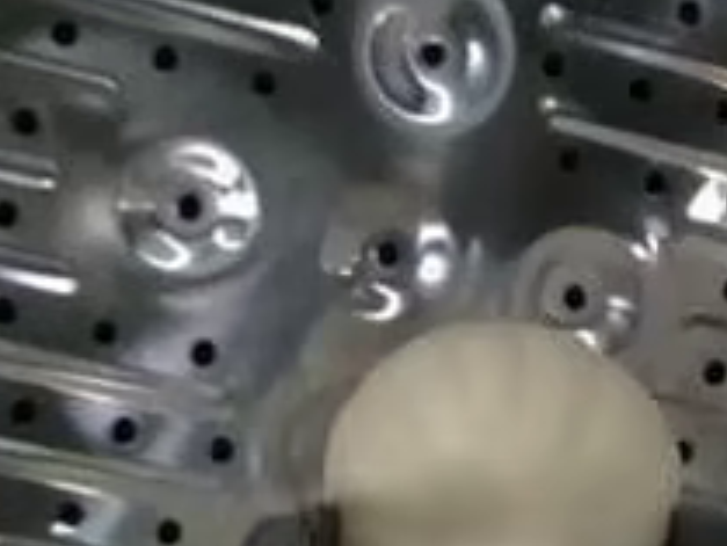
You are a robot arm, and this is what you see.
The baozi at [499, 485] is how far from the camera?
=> Roughly 9.0 in.
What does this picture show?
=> A blurry close-up of a smooth, rounded, bun-like object in front of a shiny surface dotted with small dark holes and marked with raised ridges and circles.
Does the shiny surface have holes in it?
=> Yes, many small ones.
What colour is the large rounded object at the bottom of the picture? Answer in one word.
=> Cream
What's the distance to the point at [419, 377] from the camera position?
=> 9.4 in from the camera.
